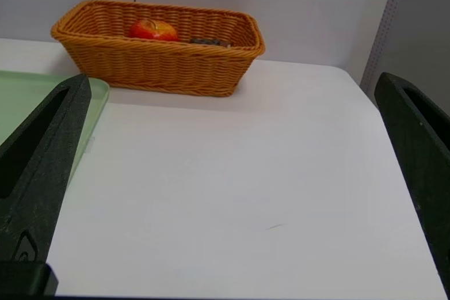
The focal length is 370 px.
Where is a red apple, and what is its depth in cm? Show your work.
Pixel: (148, 28)
Edge pixels: (131, 27), (176, 31)
Apparent size = sqrt((176 - 131)^2 + (31 - 27)^2) = 45 px
Actual size: about 6.7 cm
Distance from the camera = focal length * actual size / apparent size = 370 * 6.7 / 45 = 55.1 cm
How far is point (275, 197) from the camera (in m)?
0.373
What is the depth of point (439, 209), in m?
0.083
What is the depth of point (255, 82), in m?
0.606
